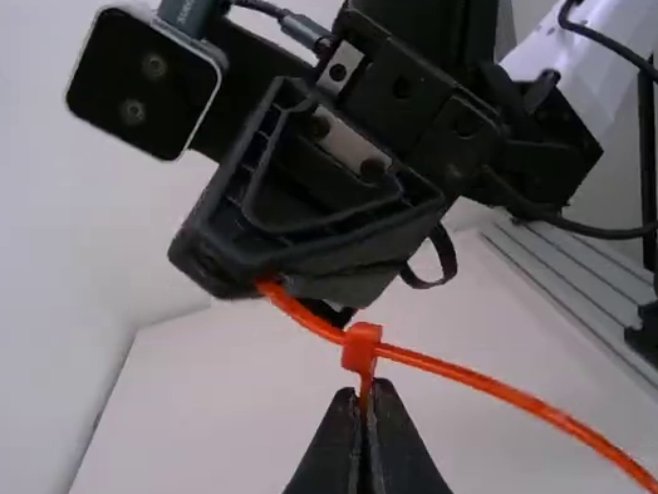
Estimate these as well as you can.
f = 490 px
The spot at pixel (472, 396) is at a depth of 56.4 centimetres.
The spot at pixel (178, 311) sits 96.0 centimetres from the camera.
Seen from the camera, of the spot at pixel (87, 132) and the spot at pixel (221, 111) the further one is the spot at pixel (87, 132).
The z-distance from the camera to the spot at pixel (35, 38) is 75.0 centimetres.
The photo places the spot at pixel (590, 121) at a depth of 25.8 centimetres.
